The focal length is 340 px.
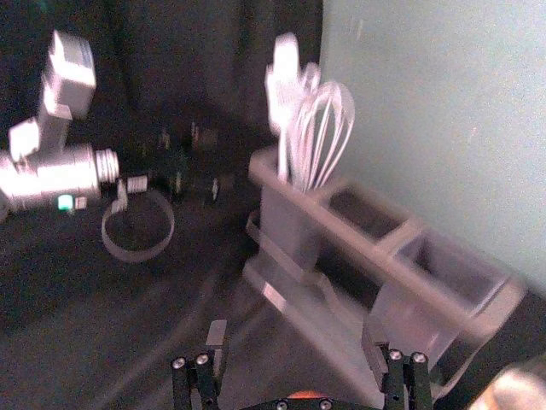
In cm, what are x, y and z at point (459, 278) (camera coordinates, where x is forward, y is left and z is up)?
(25.1, -14.1, -5.5)

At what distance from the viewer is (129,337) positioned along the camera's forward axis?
340 mm

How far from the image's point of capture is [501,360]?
35.5 cm

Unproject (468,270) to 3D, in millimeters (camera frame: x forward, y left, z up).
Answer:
(242, -143, -47)

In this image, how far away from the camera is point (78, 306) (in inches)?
14.28

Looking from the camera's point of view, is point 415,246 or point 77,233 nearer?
point 415,246

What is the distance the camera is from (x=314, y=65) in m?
0.871

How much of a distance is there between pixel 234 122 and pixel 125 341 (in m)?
0.510

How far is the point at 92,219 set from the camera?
45.6cm

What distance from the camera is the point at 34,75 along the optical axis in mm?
623

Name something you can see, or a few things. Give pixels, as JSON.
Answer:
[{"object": "spoon", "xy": [306, 394]}]

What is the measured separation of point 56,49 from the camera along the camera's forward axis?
0.252m

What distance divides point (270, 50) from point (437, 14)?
38.3cm

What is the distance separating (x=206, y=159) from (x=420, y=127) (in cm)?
49.6

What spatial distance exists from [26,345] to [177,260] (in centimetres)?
16.8

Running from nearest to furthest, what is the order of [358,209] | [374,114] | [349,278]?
[358,209] < [349,278] < [374,114]

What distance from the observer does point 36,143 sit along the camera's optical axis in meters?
0.297

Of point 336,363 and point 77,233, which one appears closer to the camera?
point 336,363
